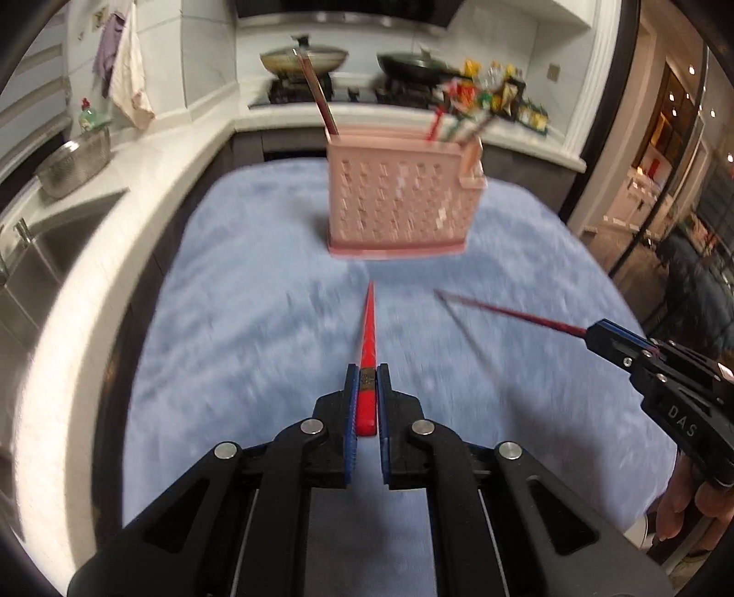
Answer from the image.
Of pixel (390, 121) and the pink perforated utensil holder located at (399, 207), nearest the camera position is the pink perforated utensil holder located at (399, 207).
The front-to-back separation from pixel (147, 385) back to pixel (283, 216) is 0.178 meters.
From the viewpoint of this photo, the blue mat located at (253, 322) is 0.264 meters away.
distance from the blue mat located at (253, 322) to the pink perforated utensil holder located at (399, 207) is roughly 0.196 meters
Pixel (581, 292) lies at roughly 0.334 meters from the camera.
